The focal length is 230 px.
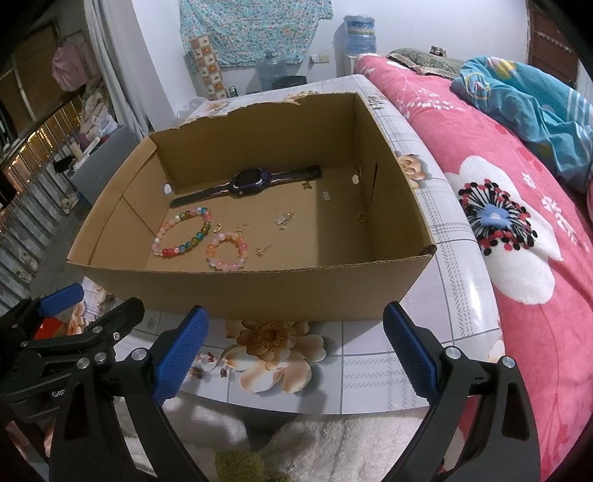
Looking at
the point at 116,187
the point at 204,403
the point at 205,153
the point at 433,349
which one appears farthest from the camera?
the point at 205,153

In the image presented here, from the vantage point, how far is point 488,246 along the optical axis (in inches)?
7.07

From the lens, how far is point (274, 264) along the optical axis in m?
0.23

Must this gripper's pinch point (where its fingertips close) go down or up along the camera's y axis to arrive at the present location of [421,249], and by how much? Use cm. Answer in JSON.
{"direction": "up", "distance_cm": 3.4}

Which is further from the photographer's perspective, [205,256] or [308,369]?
[205,256]

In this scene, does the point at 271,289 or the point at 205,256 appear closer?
the point at 271,289

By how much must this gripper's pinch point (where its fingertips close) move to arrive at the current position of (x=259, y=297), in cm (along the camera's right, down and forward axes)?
(-2.3, -0.3, 0.8)

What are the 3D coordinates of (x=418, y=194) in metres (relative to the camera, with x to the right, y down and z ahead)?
(0.143, -0.057, 0.230)

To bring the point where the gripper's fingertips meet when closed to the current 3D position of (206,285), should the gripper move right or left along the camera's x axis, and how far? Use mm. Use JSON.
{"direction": "left", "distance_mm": 54}

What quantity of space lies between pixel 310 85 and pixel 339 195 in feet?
1.71

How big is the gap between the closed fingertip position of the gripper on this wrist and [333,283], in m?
0.03

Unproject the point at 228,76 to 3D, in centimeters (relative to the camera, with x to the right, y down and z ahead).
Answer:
(-60.1, -151.8, 158.8)

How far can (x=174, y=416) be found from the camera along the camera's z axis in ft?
0.49

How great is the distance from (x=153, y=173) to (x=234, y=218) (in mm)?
145

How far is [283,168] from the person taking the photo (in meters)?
0.30

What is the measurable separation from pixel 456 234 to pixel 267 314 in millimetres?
200

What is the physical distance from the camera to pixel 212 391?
0.16 metres

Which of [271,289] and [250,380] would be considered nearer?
[271,289]

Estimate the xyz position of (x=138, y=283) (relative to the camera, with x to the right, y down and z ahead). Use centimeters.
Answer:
(-11.7, 3.0, 13.9)

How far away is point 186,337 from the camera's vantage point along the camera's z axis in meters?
0.08

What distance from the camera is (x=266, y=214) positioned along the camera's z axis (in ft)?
0.88

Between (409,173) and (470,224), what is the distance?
10.0cm

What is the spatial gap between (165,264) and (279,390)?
0.658 ft

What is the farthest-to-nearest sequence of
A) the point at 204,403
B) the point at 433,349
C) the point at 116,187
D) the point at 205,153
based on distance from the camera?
1. the point at 205,153
2. the point at 116,187
3. the point at 204,403
4. the point at 433,349

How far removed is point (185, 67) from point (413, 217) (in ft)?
7.60

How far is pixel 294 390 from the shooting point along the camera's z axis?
157 millimetres

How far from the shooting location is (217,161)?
296 millimetres
